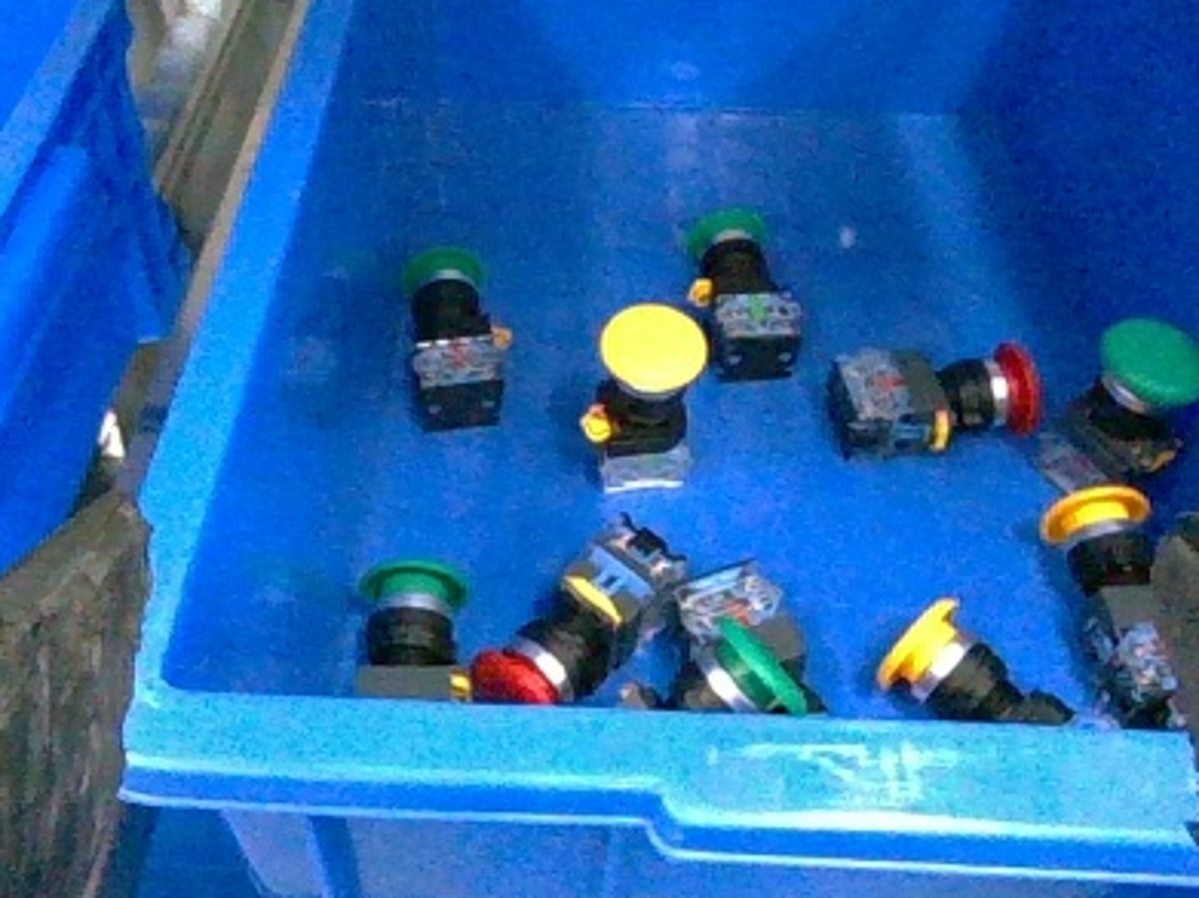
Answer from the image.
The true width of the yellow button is 4 cm.
